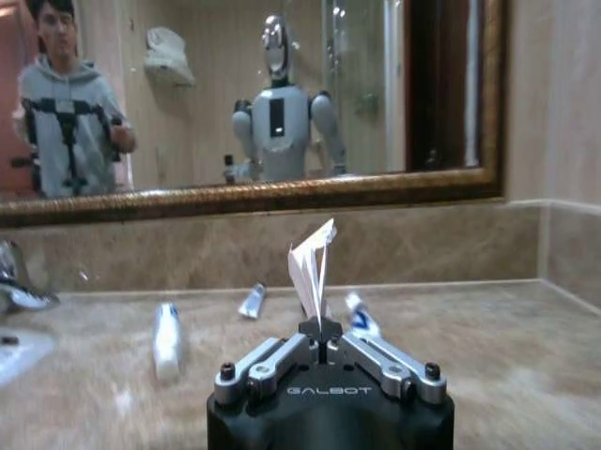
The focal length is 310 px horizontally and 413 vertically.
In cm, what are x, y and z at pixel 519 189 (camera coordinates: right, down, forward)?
(44.1, -6.4, 61.8)

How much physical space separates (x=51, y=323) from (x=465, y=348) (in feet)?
2.445

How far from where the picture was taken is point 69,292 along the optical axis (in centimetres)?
74.4

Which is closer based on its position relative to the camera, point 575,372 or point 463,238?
point 575,372

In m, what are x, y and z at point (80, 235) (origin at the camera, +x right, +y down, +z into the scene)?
(-0.529, 0.007, 0.724)

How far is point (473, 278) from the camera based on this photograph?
642 millimetres

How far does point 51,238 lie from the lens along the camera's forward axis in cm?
73.3

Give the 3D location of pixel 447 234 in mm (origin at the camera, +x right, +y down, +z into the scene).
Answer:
(301, 5, 637)

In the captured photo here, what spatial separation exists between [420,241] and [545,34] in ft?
1.222

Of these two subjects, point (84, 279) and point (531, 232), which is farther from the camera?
point (84, 279)

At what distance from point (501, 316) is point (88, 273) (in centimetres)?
87.4

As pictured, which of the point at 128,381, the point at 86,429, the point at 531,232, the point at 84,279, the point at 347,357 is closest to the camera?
the point at 347,357

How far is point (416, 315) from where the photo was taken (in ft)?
1.734

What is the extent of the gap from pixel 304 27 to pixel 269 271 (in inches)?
14.80

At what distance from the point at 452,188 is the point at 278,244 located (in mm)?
371

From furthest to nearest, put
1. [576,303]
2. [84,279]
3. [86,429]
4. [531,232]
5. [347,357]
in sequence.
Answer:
[84,279], [531,232], [576,303], [86,429], [347,357]

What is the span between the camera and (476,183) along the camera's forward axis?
0.611 m

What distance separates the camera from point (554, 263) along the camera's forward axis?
1.932 ft

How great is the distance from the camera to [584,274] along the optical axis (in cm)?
52.0

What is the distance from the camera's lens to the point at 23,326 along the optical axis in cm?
59.9

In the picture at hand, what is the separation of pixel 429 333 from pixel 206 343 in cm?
35.0

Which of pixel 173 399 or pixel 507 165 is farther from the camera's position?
pixel 507 165

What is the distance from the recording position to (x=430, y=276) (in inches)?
25.52
